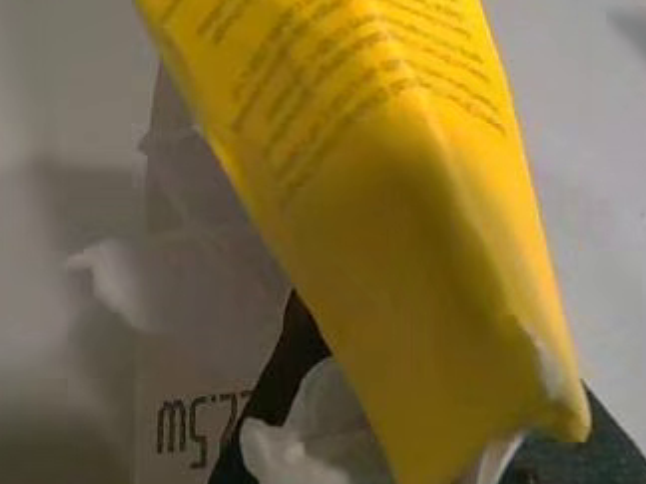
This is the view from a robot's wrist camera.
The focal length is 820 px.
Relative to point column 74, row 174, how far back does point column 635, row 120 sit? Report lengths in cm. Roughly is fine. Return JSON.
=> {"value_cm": 8}
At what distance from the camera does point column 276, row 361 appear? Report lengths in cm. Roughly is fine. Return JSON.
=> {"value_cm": 8}
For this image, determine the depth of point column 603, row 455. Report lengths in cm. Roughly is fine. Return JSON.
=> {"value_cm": 7}
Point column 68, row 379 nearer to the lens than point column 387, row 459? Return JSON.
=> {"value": false}
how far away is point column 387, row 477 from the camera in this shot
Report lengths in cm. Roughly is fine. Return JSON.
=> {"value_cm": 6}
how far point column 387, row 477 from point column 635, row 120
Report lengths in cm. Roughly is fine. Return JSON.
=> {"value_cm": 26}
